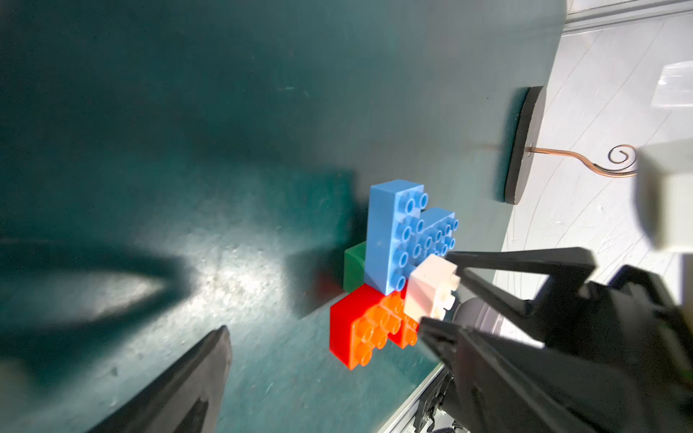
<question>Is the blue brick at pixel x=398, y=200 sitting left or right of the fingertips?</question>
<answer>right</answer>
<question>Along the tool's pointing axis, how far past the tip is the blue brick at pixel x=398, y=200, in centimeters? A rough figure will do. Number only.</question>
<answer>6</answer>
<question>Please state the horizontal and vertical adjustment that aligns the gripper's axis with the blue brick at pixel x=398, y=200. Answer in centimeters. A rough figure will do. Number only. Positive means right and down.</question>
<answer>[3, -3]</answer>
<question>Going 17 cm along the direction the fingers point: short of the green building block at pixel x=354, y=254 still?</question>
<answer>nope</answer>
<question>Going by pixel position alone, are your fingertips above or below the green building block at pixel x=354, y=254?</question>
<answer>below</answer>
